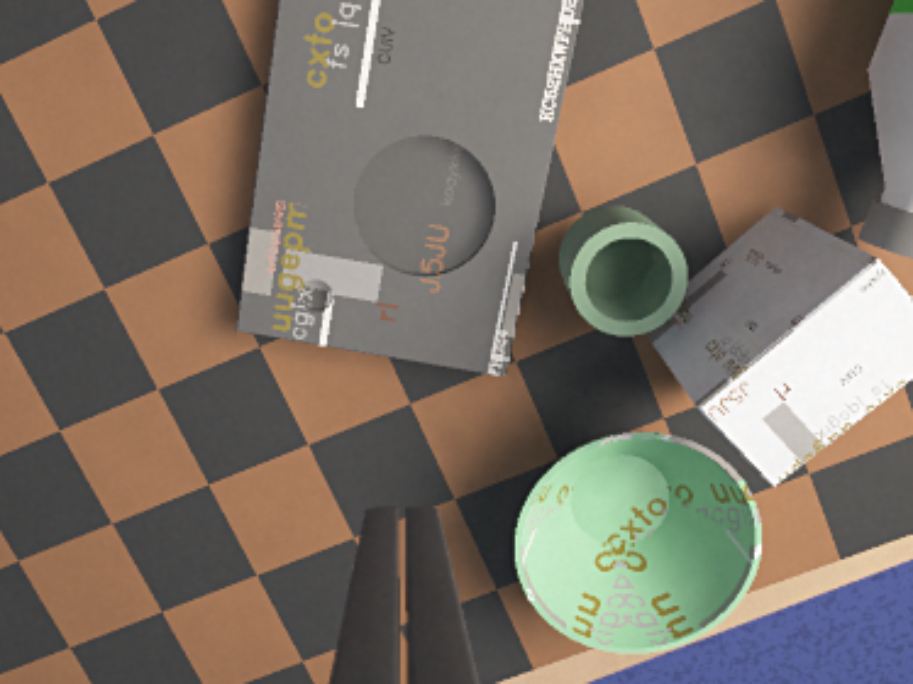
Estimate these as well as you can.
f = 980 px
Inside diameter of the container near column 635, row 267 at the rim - 2.8 centimeters
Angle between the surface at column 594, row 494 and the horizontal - 0 deg
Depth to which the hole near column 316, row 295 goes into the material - 0.4 centimeters
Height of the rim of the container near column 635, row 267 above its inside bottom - 3.0 centimeters
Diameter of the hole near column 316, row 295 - 1.1 centimeters
